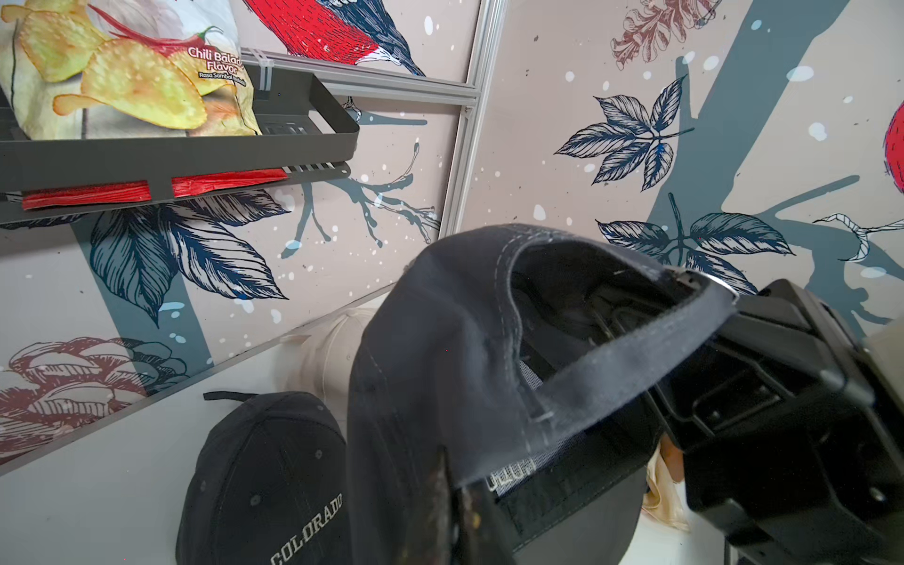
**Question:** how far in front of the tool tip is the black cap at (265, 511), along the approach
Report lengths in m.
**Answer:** ~0.107 metres

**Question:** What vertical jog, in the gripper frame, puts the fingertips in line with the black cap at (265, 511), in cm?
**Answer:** down: 22.4 centimetres

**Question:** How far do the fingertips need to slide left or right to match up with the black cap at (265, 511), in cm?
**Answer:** left: 17.0 centimetres

